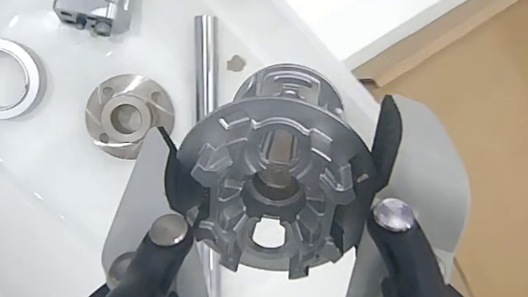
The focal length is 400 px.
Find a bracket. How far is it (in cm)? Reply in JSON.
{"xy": [94, 9], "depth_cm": 24.8}
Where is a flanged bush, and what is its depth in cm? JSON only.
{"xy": [129, 115], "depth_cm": 26.7}
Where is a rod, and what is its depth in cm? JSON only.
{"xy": [204, 71], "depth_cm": 28.0}
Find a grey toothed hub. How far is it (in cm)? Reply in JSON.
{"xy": [269, 136], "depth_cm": 11.0}
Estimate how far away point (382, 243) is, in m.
0.081
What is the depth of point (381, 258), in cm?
8.0
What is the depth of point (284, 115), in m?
0.107
